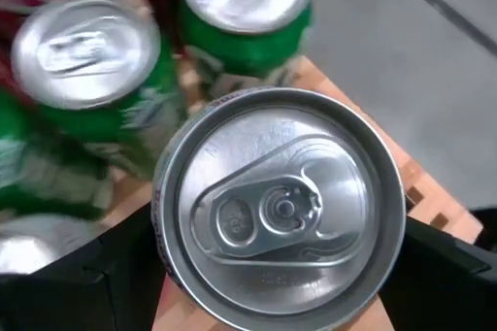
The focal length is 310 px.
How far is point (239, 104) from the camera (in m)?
0.08
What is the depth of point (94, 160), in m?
0.20
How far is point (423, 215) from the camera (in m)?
0.23
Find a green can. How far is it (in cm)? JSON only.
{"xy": [246, 20], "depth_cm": 13.4}
